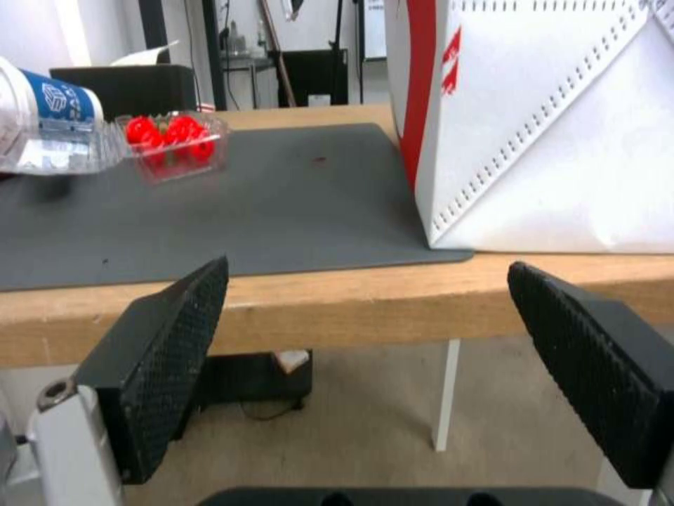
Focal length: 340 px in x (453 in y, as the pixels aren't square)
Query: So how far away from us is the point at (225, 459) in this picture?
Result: The depth is 1.074 meters.
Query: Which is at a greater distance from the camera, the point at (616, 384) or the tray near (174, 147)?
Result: The tray near (174, 147) lies farther out.
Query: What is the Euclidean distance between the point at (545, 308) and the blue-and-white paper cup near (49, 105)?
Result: roughly 0.553 meters
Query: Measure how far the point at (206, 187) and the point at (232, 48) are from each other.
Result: Around 1.721 meters.
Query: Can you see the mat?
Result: yes
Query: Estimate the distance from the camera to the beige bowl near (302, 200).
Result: There isn't a beige bowl in this view.
